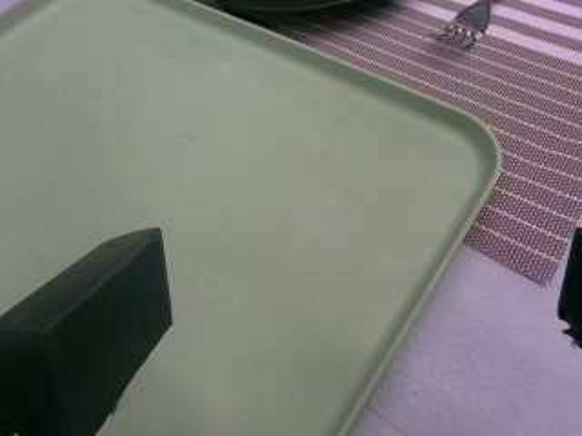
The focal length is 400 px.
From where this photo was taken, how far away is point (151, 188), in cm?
23.4 cm
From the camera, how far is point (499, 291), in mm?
175 mm
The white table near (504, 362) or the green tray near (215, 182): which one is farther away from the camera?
the green tray
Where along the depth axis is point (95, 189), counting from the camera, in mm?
240 mm
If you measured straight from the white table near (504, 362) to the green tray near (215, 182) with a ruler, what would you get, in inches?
6.7 in
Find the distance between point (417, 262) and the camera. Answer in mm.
186 mm
